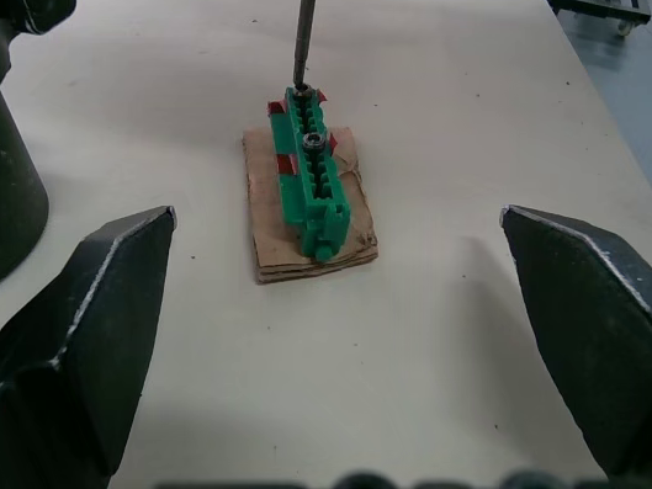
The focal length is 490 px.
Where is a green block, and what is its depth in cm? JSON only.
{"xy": [317, 211], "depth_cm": 9.8}
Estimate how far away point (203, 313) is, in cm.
9.8
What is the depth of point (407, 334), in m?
0.096
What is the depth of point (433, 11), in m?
0.202
